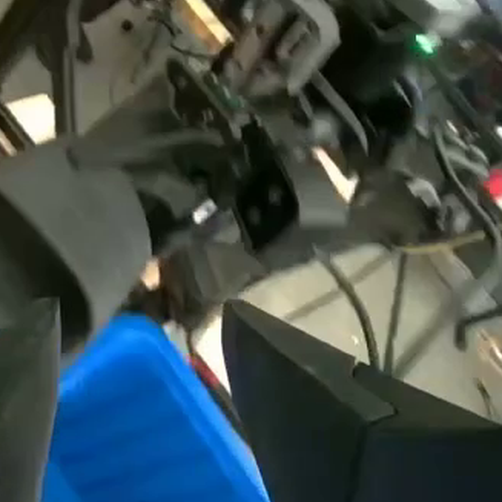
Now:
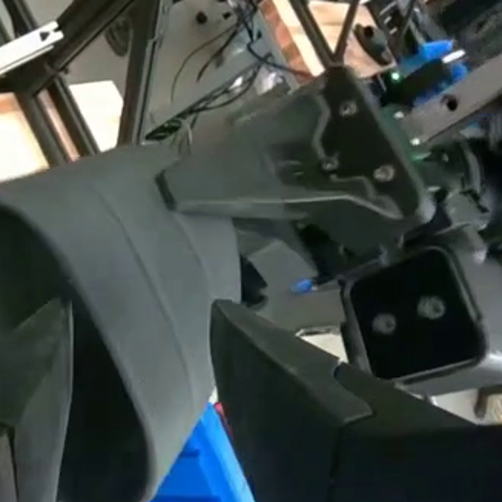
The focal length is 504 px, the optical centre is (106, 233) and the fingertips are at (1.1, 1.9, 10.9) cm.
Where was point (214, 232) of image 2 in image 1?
[109, 178]
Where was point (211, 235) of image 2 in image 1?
[108, 180]
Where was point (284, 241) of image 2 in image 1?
[169, 176]
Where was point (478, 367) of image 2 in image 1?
[301, 222]
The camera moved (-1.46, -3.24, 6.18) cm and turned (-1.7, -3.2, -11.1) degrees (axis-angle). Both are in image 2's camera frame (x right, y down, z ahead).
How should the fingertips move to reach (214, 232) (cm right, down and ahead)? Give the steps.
Match in image 1: (109, 178)
Lens distortion: small
With the camera's turn undone = (109, 178) rotated by (1.7, 3.2, 11.1) degrees = (149, 167)
Shift in x = 149 - 214 = -65 px
Pixels from centre = 149 - 106 = 43 px
Depth = (focal length * move right - pixels from centre * move ahead) / shift = (504 * (-1.46) - 43 * 6.18) / (-65) = (-735.84 - 265.74) / (-65) = -1001.58 / (-65) = 15.4 cm
Right of the camera = (x - centre x) * depth / focal length = (214 - 106) * 15.4 / 504 = 3.3 cm
Down from the camera = (y - centre y) * depth / focal length = (232 - 233) * 15.4 / 504 = 0.0 cm
Offset = (right, down, depth) - fingertips = (3.3, 0.0, 15.4) - (1.1, 1.9, 10.9) = (2.2, -1.9, 4.5) cm
Would the fingertips close on that exact spot? no
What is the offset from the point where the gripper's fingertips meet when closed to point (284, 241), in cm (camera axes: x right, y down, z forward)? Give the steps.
Match in image 1: (169, 176)
Lens distortion: small
With the camera's turn undone = (169, 176) rotated by (1.7, 3.2, 11.1) degrees = (209, 176)
Shift in x = 209 - 284 = -75 px
Pixels from centre = 209 - 106 = 103 px
Depth = (focal length * move right - pixels from centre * move ahead) / shift = (504 * (-1.46) - 103 * 6.18) / (-75) = (-735.84 - 636.54) / (-75) = -1372.38 / (-75) = 18.3 cm
Right of the camera = (x - centre x) * depth / focal length = (284 - 106) * 18.3 / 504 = 6.5 cm
Down from the camera = (y - centre y) * depth / focal length = (241 - 233) * 18.3 / 504 = 0.3 cm
Offset = (right, down, depth) - fingertips = (6.5, 0.3, 18.3) - (1.1, 1.9, 10.9) = (5.4, -1.6, 7.4) cm
Would the fingertips close on that exact spot? no
